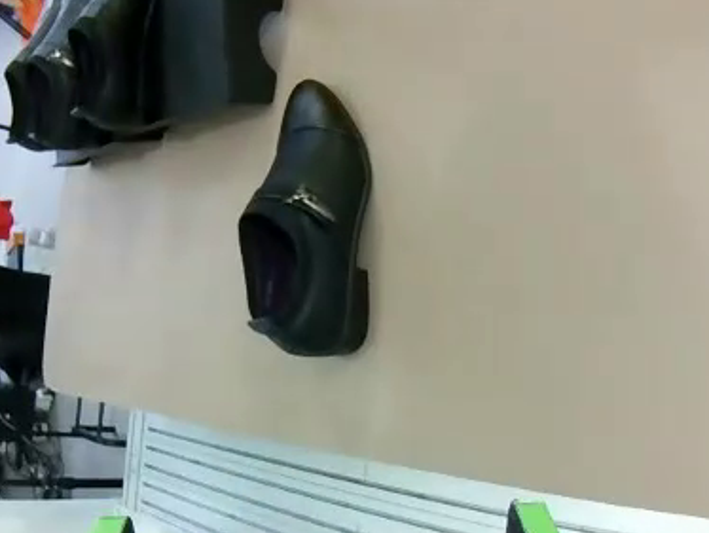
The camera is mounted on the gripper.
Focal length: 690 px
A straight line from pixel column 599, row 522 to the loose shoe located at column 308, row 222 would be 368 mm long.
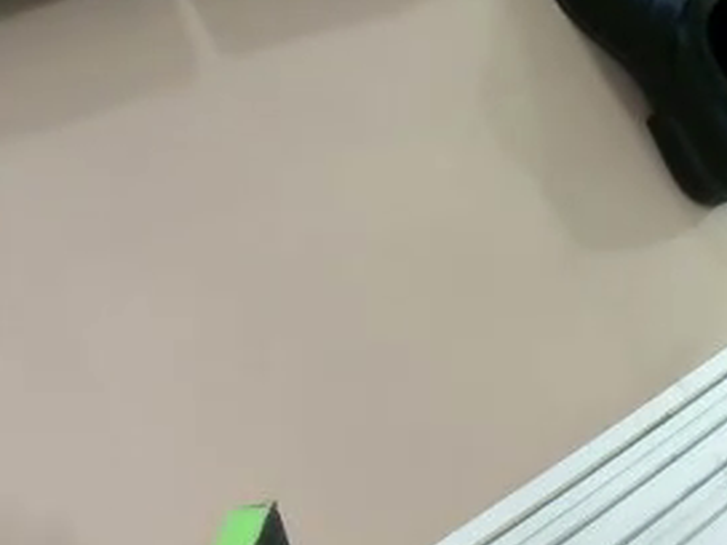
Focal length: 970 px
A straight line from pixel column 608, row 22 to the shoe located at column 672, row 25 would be 51 mm long.
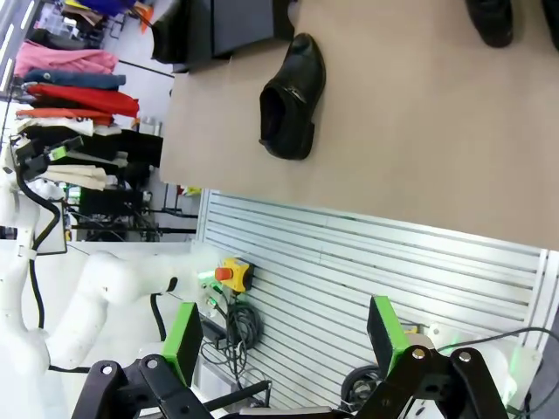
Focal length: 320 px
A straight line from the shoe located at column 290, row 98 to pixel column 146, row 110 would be 3241 mm long.
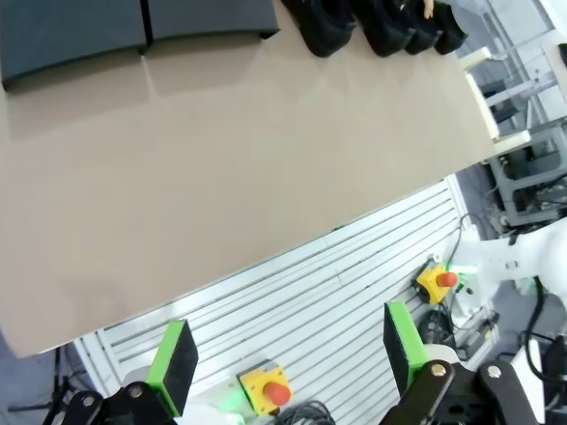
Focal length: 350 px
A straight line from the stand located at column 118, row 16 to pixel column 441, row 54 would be 841 mm long.
